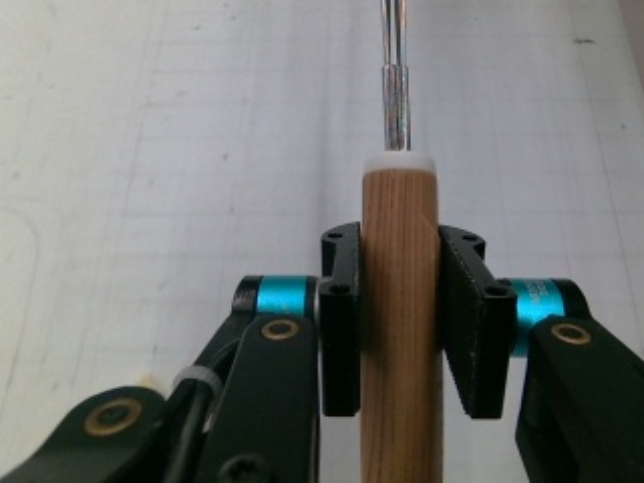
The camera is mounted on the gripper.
Prompt: From where this photo was taken, how far away is point (x=164, y=351) (inches)?
Response: 7.0

Prompt: Is the separation between point (x=314, y=135) and the camera under 5.2 inches? Reply YES or NO.
Response: NO

Prompt: For this image, is point (x=496, y=25) less than 4 inches away from the camera? Reply YES or NO.
Response: NO

Prompt: Tell me how far into the scene point (x=624, y=409) sits, measured from the camera. Use inches.
Response: 2.0

Prompt: Can you tell how far point (x=586, y=119) is from the camera (inches)?
Response: 7.6

Prompt: I need the actual distance from point (x=496, y=25) to point (x=546, y=43), not the on-screen one. Use inches.
Response: 1.1

Prompt: In this image, is point (x=546, y=43) over 3.7 inches away from the camera? Reply YES or NO.
Response: YES

Prompt: How far off is point (x=164, y=278) from whoever took this picture (inches)?
Response: 7.4

